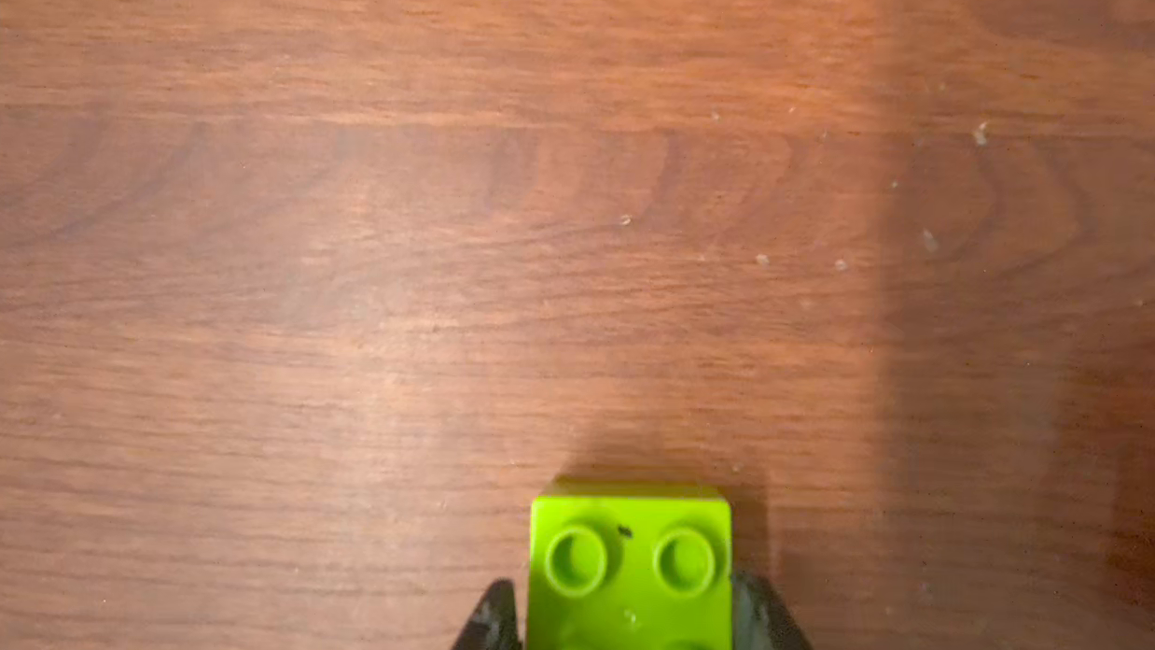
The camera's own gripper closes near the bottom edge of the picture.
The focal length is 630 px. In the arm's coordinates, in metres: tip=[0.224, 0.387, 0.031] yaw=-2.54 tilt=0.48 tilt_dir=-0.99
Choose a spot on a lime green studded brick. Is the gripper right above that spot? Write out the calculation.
Lime green studded brick: pixel (631, 547)
Where the gripper would land: (638, 618)
Gap right in the image ≈ -0.002 m
Gap up in the image ≈ 0.010 m
Image right, in the arm's axes = (cos(yaw), sin(yaw)) = (cos(-2.54), sin(-2.54)) = (-0.824, -0.566)
Image up, in the arm's axes = (-sin(yaw), cos(yaw)) = (0.566, -0.824)
Move = gap right × image right + gap up × image up = -0.002 × (-0.824, -0.566) + 0.010 × (0.566, -0.824) = (0.007, -0.007) m
New position = tip + move = (0.224, 0.387) + (0.007, -0.007) = (0.231, 0.380) m
Distance to move = √(0.007² + (-0.007)²) = 0.010 m
Lined up (within 0.02 m)? 0.010 < 0.02, so yes
